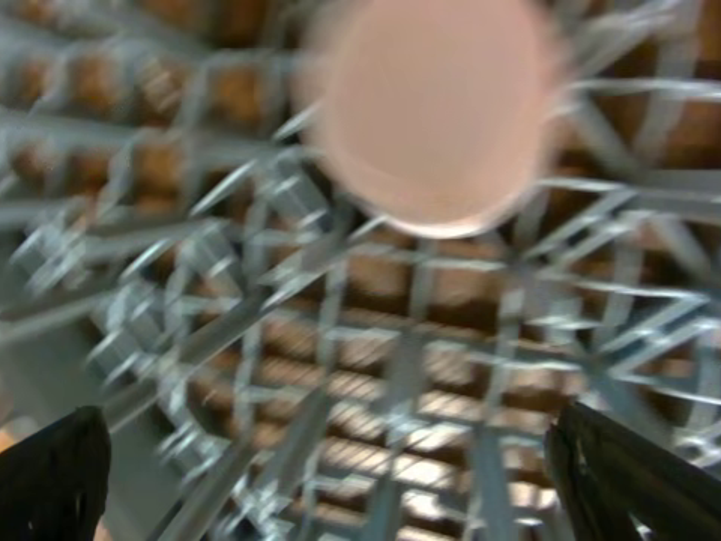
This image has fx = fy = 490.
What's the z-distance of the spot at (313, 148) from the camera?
about 20.9 cm
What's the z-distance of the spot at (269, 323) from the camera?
about 23.8 cm
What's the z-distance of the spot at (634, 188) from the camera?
about 18.7 cm
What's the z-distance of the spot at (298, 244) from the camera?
about 22.0 cm
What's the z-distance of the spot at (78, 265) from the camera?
about 24.1 cm
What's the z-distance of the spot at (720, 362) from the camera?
about 20.2 cm
